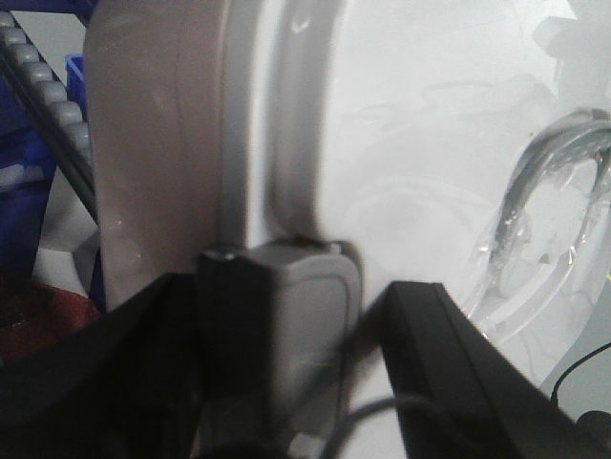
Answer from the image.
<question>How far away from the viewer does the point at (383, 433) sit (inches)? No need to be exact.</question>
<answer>6</answer>
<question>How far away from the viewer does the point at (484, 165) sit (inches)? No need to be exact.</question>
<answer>5</answer>
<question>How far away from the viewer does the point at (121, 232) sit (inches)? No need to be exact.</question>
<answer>5</answer>
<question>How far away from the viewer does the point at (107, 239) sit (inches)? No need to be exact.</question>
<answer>5</answer>
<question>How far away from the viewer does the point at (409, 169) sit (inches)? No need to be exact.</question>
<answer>4</answer>
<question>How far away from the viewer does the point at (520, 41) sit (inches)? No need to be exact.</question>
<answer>5</answer>
